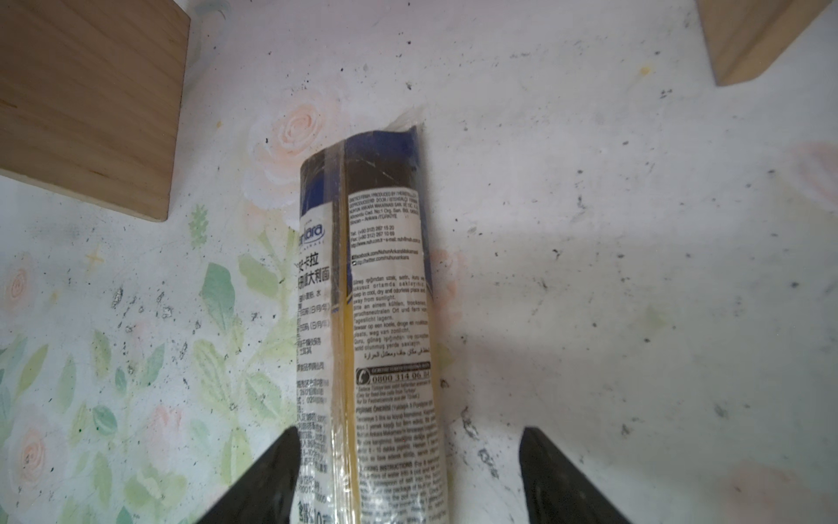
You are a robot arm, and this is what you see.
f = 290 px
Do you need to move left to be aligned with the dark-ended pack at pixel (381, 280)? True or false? True
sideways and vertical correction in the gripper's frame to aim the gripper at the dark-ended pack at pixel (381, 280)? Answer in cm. Left 1.3 centimeters and up 2.2 centimeters
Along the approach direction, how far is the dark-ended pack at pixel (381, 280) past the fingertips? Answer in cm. 6.4 centimeters
